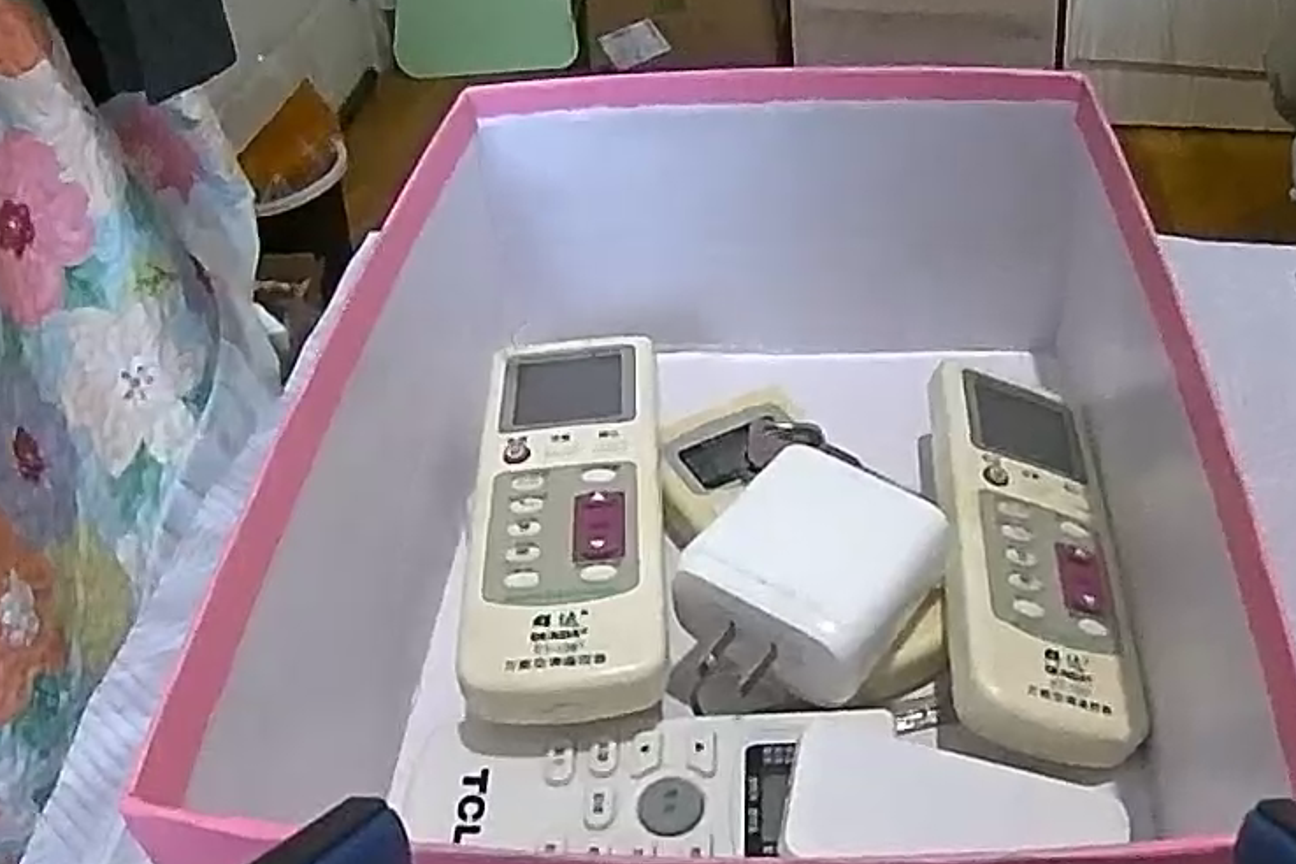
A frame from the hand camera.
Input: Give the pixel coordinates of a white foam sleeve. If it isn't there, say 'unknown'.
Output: unknown
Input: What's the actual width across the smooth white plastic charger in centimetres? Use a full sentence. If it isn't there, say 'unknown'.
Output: The smooth white plastic charger has a width of 5.4 cm.
